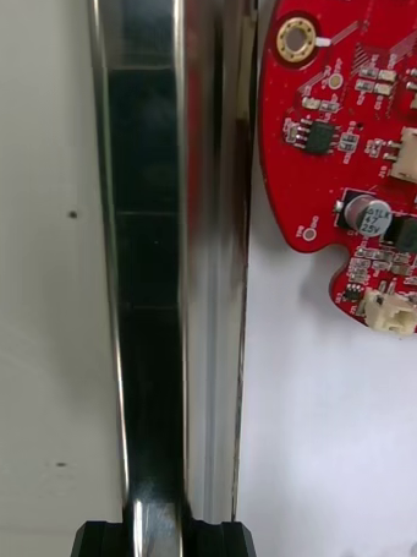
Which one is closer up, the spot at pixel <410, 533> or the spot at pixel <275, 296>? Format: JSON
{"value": "spot at pixel <275, 296>"}
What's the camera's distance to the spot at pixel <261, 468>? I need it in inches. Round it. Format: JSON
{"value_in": 5}
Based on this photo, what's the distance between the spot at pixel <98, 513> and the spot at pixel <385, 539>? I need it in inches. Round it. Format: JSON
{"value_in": 3}
